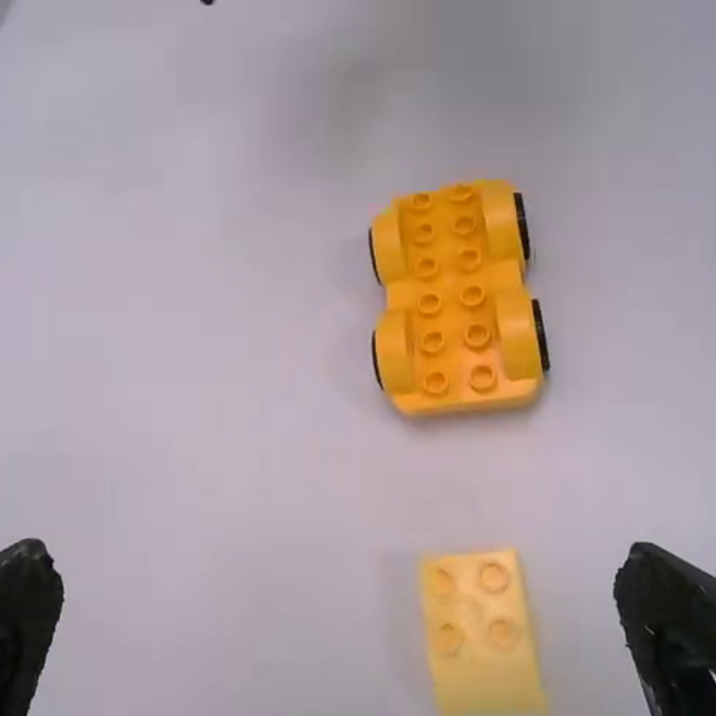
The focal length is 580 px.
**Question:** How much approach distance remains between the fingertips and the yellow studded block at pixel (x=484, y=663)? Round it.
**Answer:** 4 centimeters

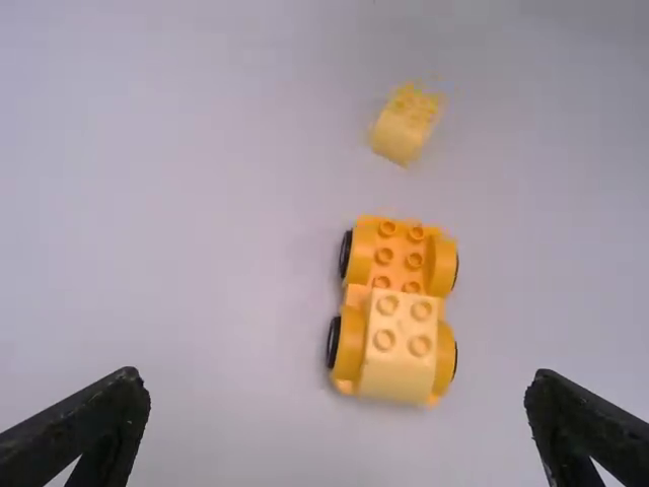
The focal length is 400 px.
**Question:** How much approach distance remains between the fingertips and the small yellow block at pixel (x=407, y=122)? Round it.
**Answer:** 19 centimeters

